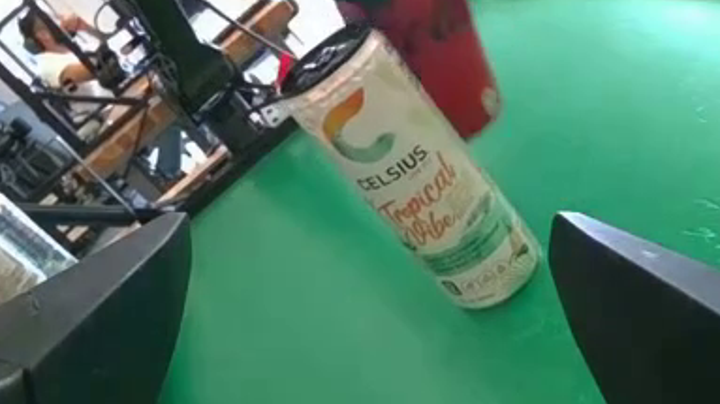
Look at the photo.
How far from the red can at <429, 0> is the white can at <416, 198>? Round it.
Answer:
10 cm
